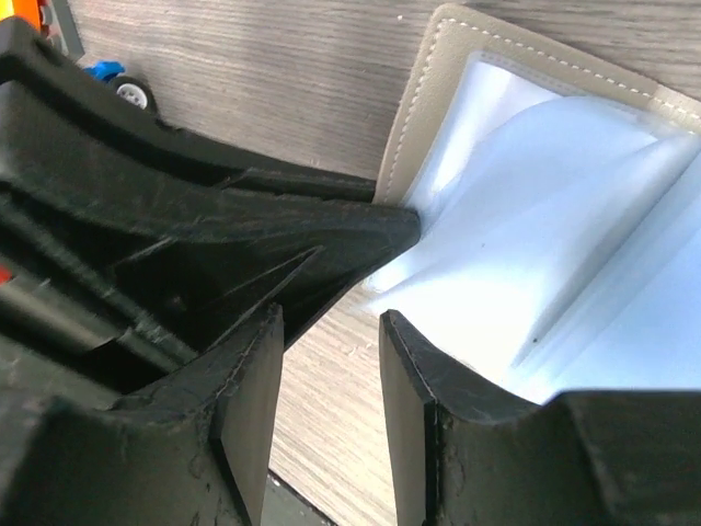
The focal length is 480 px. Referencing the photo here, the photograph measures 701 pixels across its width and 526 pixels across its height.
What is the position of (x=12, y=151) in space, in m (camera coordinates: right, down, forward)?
(-0.055, -0.018, 0.075)

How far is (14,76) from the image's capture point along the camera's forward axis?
9.6cm

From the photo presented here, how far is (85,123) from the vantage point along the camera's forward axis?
10.5 cm

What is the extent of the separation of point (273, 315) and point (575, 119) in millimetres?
100

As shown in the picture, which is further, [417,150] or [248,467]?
[417,150]

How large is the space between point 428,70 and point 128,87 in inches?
6.55

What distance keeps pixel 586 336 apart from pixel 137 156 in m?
0.14

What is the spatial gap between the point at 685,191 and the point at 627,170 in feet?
0.05

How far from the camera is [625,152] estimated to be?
0.415ft

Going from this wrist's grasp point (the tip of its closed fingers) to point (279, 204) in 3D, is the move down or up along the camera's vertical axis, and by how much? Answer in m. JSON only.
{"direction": "up", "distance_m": 0.033}

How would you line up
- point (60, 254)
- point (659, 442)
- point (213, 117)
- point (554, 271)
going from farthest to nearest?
point (213, 117) > point (554, 271) > point (60, 254) > point (659, 442)

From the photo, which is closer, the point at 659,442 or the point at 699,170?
the point at 659,442

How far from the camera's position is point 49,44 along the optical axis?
0.11 meters

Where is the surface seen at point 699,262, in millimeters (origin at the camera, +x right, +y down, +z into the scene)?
(91, 0, 124)

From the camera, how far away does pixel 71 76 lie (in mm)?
107

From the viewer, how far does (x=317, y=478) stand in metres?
0.26

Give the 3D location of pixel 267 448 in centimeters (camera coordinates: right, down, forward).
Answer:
(-2.1, 4.7, 12.0)

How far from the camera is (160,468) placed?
0.05 meters

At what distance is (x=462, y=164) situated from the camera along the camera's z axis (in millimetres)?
151

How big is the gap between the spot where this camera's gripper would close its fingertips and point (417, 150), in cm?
6.1

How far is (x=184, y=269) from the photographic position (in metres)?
0.12

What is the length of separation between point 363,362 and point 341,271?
72 millimetres

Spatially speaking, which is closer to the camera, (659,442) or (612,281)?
(659,442)

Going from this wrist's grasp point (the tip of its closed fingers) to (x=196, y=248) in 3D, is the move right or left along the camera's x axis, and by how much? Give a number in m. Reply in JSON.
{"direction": "left", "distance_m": 0.032}

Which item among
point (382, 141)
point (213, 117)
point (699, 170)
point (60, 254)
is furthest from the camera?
point (213, 117)

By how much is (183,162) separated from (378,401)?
138mm

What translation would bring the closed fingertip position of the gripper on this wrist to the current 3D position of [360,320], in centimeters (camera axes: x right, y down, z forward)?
(1.1, 0.7, 5.5)
